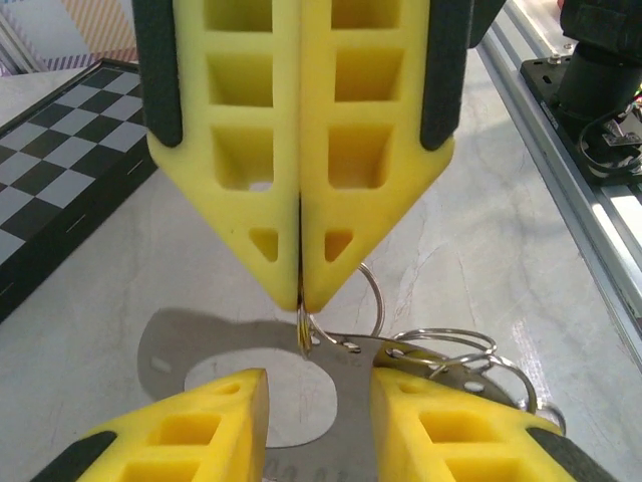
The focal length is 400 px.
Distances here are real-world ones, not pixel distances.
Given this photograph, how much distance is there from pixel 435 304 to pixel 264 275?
0.246 metres

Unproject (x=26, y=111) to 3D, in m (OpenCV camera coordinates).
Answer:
(-0.336, -0.152, 0.453)

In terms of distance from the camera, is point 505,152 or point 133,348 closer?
point 133,348

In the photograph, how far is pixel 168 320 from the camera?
30.9 centimetres

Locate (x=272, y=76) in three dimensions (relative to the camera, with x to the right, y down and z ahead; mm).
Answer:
(-7, -27, 65)

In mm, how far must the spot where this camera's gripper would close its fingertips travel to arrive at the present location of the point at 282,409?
183

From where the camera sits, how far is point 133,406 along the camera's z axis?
0.270 metres

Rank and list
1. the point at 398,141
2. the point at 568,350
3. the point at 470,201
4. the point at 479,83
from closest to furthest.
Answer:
the point at 398,141 → the point at 568,350 → the point at 470,201 → the point at 479,83

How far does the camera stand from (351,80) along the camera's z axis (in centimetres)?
6.6

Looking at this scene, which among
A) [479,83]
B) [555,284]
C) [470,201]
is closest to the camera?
[555,284]

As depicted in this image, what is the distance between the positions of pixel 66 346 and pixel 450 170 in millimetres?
363

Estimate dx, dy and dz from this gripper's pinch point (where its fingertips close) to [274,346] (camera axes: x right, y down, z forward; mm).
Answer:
(-30, 41, 193)

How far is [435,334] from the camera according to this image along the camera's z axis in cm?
27.6

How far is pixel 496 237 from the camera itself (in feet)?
1.053

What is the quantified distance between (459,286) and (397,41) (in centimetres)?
26.5

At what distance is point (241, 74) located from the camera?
65 mm

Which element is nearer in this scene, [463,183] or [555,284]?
[555,284]

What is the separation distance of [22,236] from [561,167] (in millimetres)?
480

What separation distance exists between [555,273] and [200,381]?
0.273m

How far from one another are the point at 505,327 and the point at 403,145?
253 millimetres

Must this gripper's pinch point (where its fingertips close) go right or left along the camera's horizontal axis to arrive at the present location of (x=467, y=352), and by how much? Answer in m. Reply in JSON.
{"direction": "right", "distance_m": 0.102}

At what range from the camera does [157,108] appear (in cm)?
6.2

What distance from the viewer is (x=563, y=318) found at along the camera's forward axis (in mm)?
273

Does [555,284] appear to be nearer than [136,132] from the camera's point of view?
Yes

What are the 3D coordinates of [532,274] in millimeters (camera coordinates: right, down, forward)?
(164, 24, 296)

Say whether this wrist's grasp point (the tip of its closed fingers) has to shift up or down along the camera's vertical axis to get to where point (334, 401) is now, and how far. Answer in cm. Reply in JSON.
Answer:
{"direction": "down", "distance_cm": 6.9}

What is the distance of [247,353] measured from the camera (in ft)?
0.933
